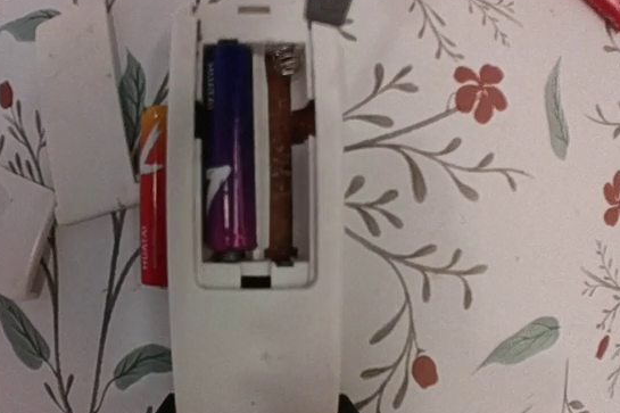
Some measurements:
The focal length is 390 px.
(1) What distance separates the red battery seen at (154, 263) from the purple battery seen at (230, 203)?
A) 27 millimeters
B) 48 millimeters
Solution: A
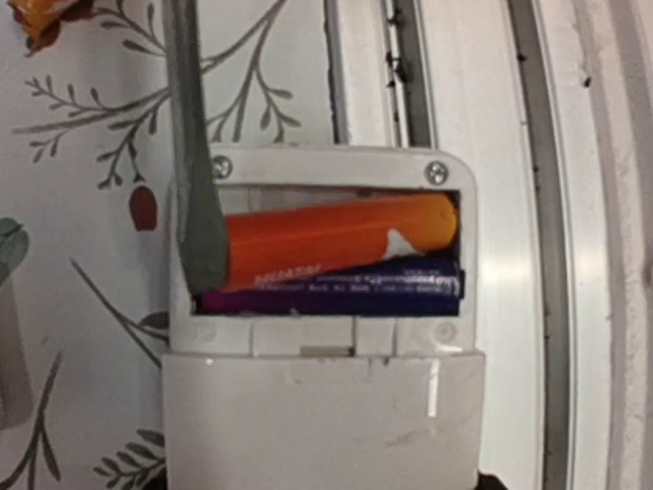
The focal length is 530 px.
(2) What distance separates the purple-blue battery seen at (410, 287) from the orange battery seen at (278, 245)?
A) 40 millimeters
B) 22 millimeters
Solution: B
